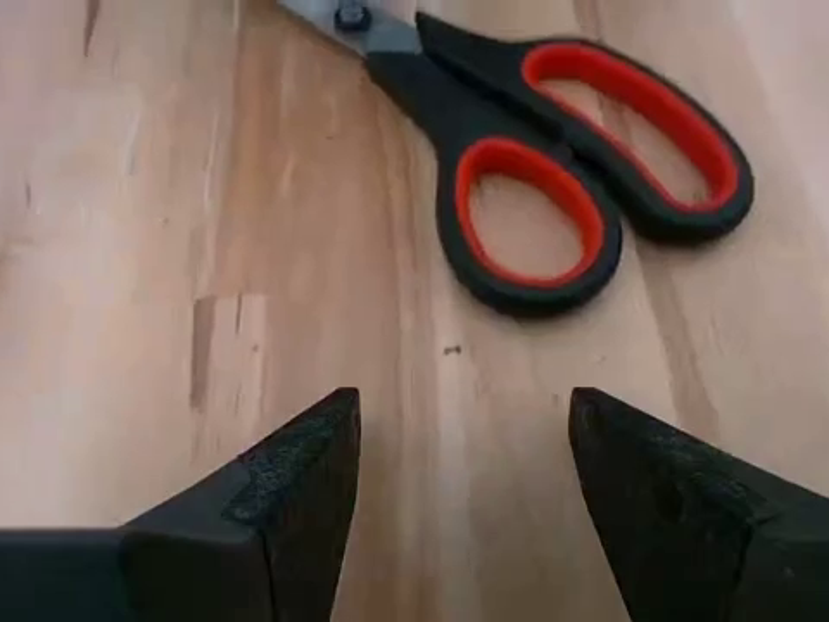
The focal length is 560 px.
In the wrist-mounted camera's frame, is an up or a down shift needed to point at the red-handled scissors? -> up
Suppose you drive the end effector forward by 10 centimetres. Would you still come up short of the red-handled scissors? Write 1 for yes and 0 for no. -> 0
